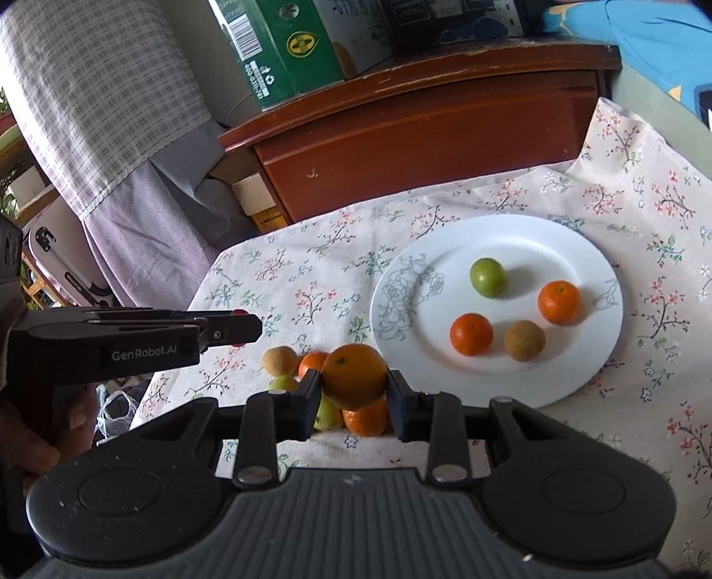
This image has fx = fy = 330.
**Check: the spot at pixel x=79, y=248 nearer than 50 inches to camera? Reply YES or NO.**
YES

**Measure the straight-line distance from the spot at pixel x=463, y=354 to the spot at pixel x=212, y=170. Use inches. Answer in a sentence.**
Taking depth into account, the spot at pixel x=463, y=354 and the spot at pixel x=212, y=170 are 22.8 inches apart.

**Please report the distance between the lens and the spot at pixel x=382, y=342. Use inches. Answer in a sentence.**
The camera is separated from the spot at pixel x=382, y=342 by 9.6 inches.

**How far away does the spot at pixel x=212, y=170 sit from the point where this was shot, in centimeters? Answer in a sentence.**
Measured from the camera, the spot at pixel x=212, y=170 is 57.4 centimeters away.

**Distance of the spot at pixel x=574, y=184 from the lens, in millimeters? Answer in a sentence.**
Measured from the camera, the spot at pixel x=574, y=184 is 289 millimeters away.

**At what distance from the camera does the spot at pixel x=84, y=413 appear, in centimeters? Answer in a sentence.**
The camera sees the spot at pixel x=84, y=413 at a depth of 12.1 centimeters.

